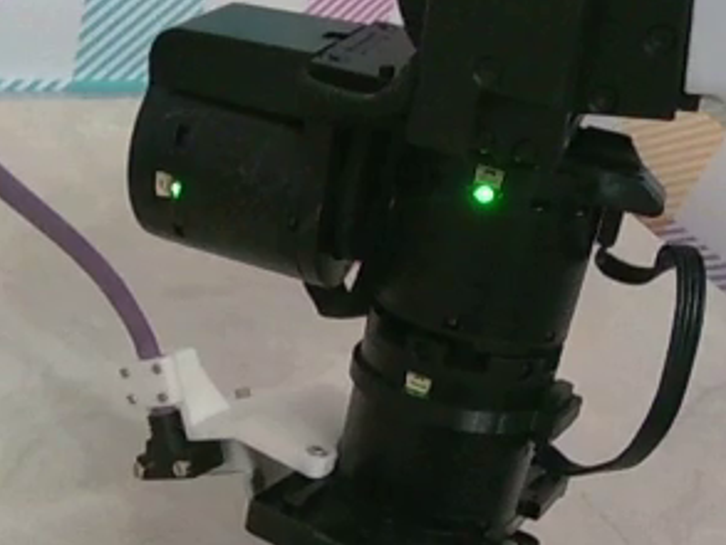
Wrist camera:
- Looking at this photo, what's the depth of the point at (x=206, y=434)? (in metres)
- 0.307 meters
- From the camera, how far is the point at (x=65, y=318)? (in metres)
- 0.450 meters
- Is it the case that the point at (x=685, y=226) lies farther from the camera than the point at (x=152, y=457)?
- Yes
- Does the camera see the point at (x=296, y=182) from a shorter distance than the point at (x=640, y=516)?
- Yes
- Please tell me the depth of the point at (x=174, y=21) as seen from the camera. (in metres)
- 0.674 meters
